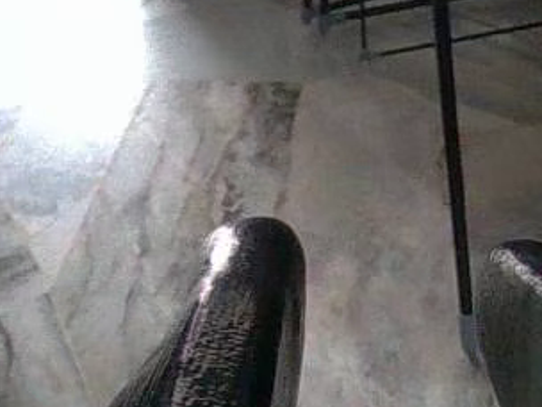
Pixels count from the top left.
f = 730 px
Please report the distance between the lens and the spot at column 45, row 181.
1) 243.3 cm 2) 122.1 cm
2
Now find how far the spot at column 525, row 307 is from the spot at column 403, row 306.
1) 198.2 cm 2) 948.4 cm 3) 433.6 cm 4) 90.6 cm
4
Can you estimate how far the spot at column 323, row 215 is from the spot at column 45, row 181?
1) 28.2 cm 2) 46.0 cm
2
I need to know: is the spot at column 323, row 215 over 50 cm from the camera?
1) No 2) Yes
2
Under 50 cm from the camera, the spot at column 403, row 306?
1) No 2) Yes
1
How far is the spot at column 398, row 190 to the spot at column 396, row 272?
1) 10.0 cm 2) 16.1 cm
2
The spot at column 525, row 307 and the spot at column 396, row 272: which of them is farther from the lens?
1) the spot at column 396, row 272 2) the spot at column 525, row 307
1
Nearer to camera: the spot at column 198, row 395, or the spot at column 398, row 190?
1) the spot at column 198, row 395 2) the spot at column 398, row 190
1
